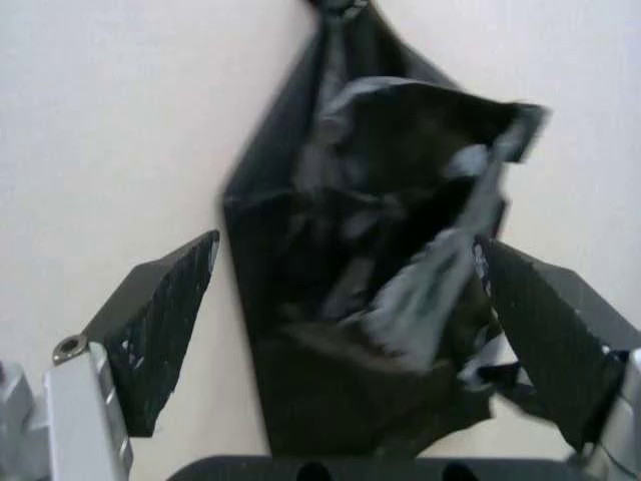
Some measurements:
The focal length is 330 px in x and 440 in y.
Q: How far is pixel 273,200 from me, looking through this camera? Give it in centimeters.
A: roughly 31.3 centimeters
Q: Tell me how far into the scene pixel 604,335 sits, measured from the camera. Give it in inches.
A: roughly 3.0 inches
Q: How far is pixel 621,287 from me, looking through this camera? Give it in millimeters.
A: roughly 699 millimeters
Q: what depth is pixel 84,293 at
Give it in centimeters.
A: roughly 28.8 centimeters
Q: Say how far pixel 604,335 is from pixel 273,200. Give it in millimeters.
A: roughly 266 millimeters
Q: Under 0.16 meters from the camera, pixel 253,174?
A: no
